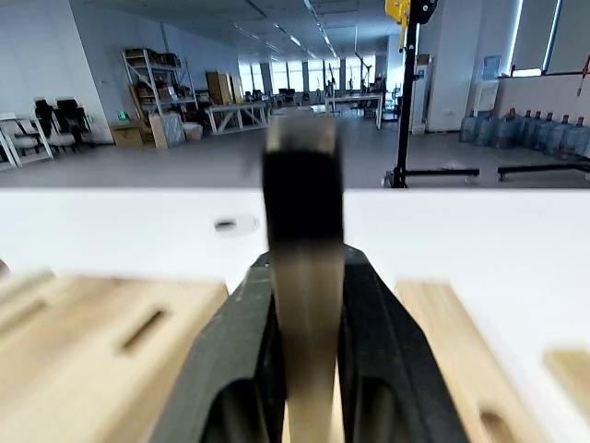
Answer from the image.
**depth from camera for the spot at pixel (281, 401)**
0.066 m.

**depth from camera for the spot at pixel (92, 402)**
0.116 m.

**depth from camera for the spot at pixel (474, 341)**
0.146 m.

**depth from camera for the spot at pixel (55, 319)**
0.161 m.

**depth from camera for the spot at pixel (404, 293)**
0.179 m.

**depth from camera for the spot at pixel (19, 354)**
0.140 m.

